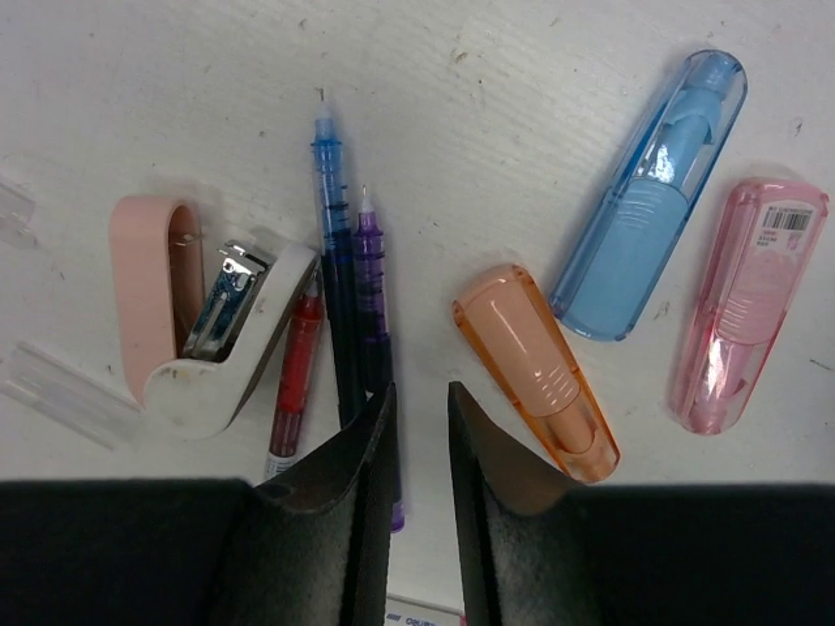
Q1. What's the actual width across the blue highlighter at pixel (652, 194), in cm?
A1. ~2.5 cm

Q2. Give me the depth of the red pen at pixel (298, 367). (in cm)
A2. ~16.4 cm

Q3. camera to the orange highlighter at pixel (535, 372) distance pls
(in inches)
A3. ~6.3 in

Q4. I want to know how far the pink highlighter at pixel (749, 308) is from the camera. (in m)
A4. ~0.156 m

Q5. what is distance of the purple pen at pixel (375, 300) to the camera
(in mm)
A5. ~156 mm

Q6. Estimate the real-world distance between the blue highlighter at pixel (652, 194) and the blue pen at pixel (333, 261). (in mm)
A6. ~93 mm

